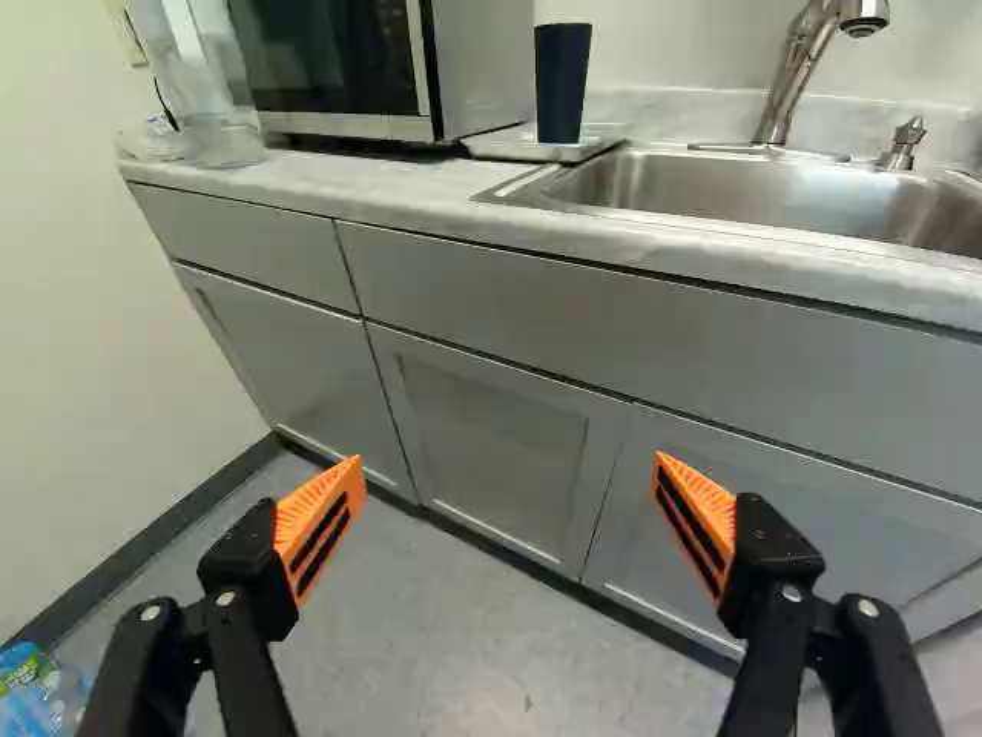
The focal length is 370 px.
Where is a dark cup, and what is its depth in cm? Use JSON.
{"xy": [560, 42], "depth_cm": 53.2}
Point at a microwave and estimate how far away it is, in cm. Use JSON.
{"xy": [387, 69], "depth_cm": 55.8}
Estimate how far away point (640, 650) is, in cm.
82.9
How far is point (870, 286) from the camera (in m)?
0.29
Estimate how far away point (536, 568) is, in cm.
97.0
